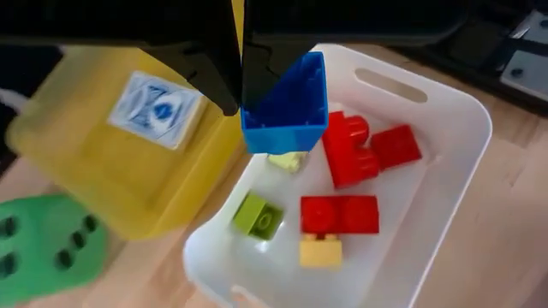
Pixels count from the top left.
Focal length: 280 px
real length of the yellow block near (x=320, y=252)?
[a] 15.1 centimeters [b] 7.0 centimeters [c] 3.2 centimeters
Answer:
[c] 3.2 centimeters
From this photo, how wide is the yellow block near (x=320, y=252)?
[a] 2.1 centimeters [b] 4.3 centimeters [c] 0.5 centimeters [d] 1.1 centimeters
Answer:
[a] 2.1 centimeters
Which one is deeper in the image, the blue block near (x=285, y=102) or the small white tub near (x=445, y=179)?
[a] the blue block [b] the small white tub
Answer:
[b] the small white tub
